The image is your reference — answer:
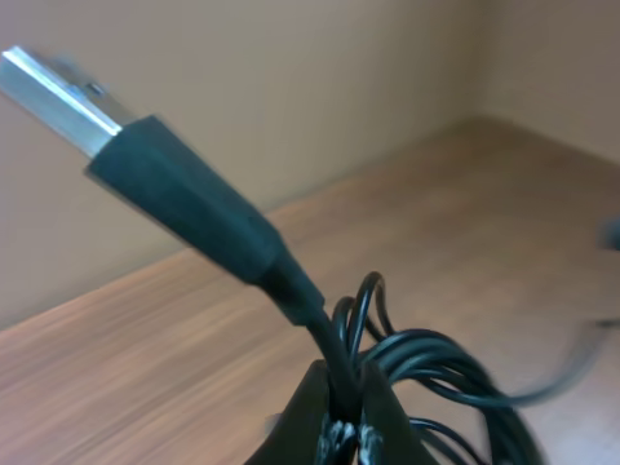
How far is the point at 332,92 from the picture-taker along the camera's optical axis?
704 mm

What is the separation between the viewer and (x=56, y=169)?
20.94 inches

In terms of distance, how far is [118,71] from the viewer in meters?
0.516

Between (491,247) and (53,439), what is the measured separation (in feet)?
1.952

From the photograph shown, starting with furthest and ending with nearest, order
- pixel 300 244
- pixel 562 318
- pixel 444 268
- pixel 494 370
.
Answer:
pixel 300 244
pixel 444 268
pixel 562 318
pixel 494 370

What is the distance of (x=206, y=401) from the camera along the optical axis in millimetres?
467

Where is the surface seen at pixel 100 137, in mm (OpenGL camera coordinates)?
(-26, 12, -54)

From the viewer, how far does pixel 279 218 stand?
2.338 ft

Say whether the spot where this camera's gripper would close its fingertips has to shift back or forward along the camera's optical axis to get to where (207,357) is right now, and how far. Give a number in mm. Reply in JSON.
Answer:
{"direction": "forward", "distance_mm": 418}

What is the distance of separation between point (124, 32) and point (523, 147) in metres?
0.746

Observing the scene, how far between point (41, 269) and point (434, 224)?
0.566 m

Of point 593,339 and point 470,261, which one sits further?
point 470,261

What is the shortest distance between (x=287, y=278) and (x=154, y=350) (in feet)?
1.681

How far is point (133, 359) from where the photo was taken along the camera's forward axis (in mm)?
520

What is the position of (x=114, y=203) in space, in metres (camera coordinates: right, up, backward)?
(-0.263, 0.039, -0.592)

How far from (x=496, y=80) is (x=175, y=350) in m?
0.868

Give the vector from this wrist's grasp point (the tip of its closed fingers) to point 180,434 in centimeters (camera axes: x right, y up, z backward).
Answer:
(-14.0, -17.4, -34.6)

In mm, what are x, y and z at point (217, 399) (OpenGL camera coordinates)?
(-100, -183, -467)

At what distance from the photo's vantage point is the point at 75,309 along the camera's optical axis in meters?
0.590

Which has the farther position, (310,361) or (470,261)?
(470,261)

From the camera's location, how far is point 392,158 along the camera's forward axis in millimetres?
845

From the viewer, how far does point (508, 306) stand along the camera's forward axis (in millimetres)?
526

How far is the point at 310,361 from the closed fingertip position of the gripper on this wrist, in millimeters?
416

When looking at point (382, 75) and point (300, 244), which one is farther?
point (382, 75)

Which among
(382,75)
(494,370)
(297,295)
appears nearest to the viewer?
(297,295)

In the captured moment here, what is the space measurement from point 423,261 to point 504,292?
120mm

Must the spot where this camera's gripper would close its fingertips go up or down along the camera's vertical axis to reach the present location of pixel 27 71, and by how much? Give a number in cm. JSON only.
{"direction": "up", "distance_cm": 5.2}
